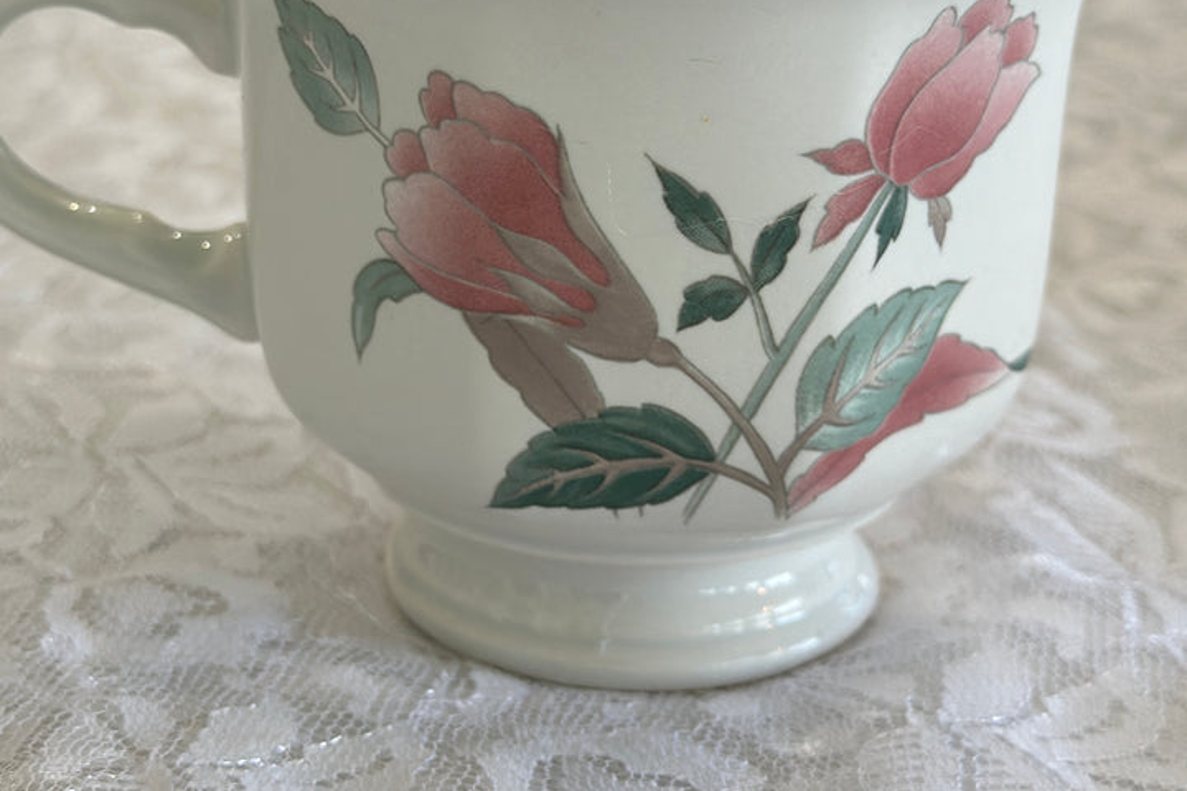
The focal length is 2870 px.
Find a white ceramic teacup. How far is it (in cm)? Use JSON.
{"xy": [600, 252], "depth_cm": 26.5}
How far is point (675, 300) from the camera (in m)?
0.27
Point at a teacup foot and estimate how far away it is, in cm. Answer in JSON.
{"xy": [630, 605], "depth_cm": 29.1}
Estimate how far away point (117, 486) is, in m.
0.33
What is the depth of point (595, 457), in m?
0.27
